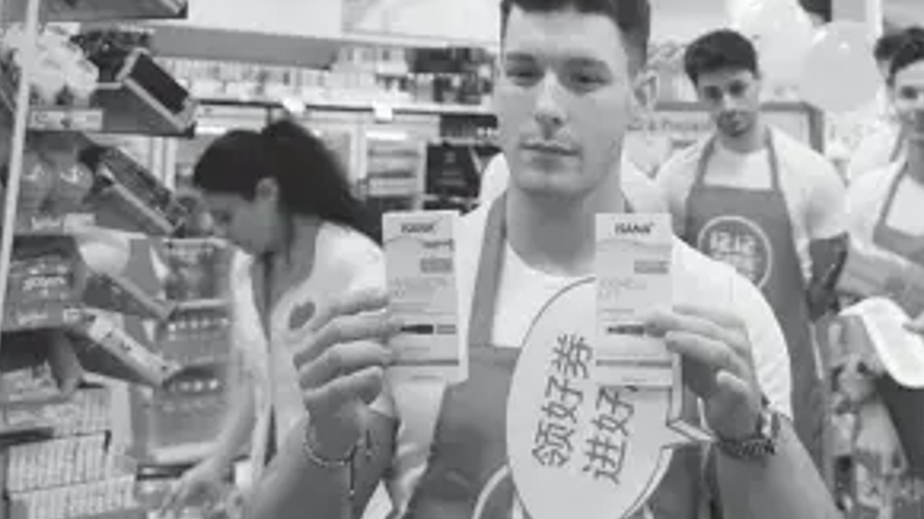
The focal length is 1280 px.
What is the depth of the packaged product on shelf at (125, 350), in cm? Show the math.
Edges: (80, 315), (164, 383)
Real size ≈ 23.9 cm
Apparent size = √((164 − 80)² + (383 − 315)²) = 108 px
Distance from the camera = focal length × real size ÷ apparent size = 1280 × 23.9 ÷ 108 = 283.3 cm
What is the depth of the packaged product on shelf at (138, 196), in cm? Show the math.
Edges: (81, 151), (177, 234)
Real size ≈ 28.5 cm
Apparent size = √((177 − 81)² + (234 − 151)²) = 127 px
Distance from the camera = focal length × real size ÷ apparent size = 1280 × 28.5 ÷ 127 = 287.2 cm
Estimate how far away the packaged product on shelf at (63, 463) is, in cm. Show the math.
Edges: (6, 470), (118, 452)
Real size ≈ 23.6 cm
Apparent size = √((118 − 6)² + (470 − 452)²) = 113 px
Distance from the camera = focal length × real size ÷ apparent size = 1280 × 23.6 ÷ 113 = 267.3 cm
